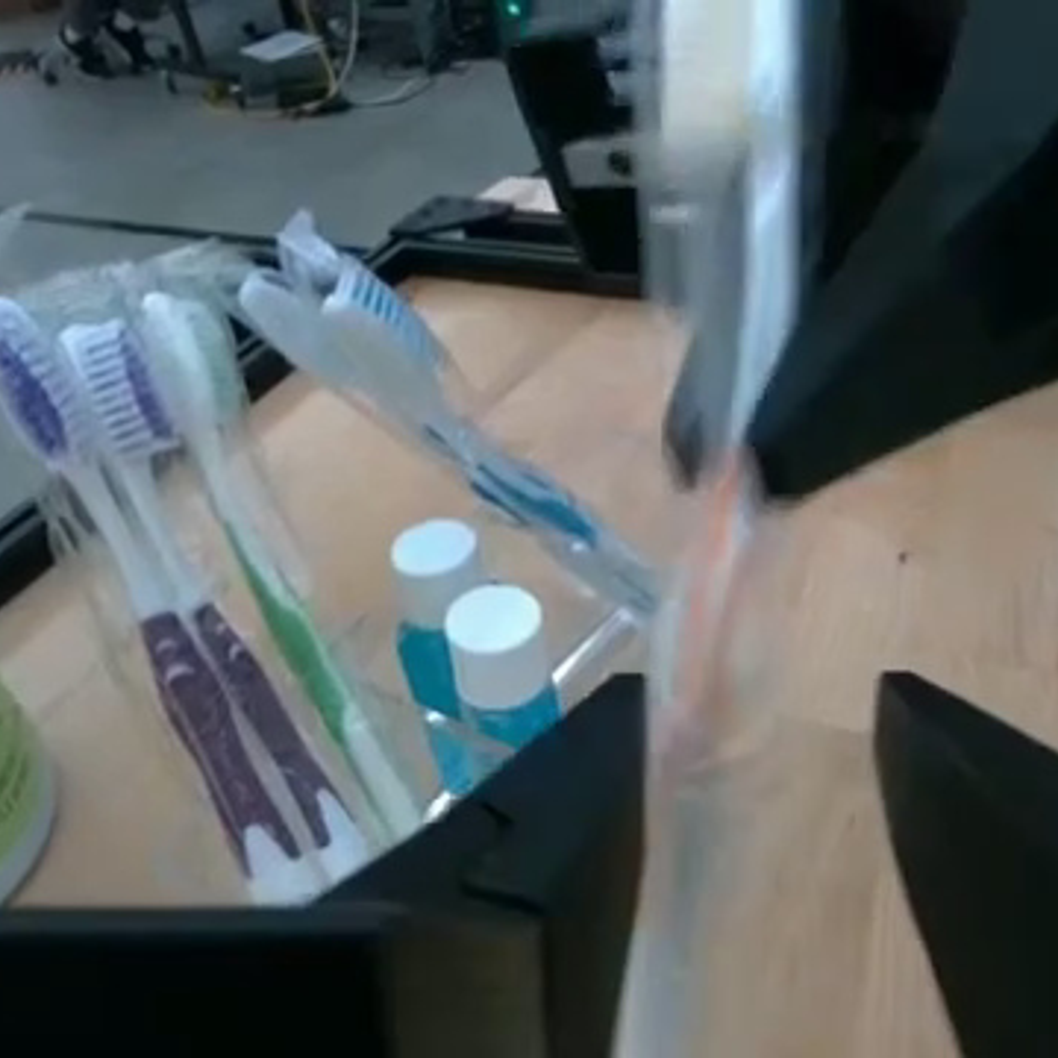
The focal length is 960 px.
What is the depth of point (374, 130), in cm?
365.9
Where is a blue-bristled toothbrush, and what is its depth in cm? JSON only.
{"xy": [10, 348], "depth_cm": 15.6}
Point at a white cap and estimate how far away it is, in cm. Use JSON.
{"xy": [436, 548], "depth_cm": 23.8}
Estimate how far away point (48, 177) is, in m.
3.384
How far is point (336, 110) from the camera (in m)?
3.920
